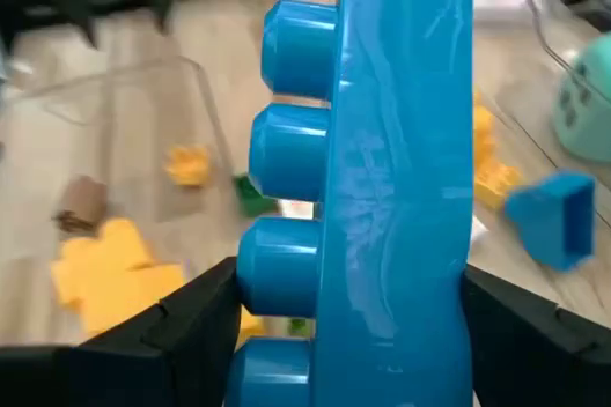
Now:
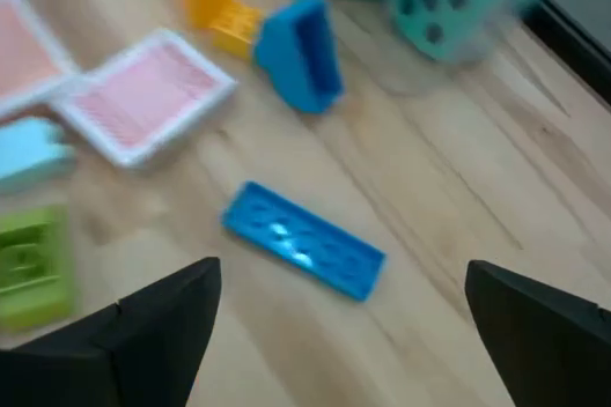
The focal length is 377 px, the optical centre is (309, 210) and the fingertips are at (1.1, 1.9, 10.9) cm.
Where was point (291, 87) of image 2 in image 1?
[540, 245]
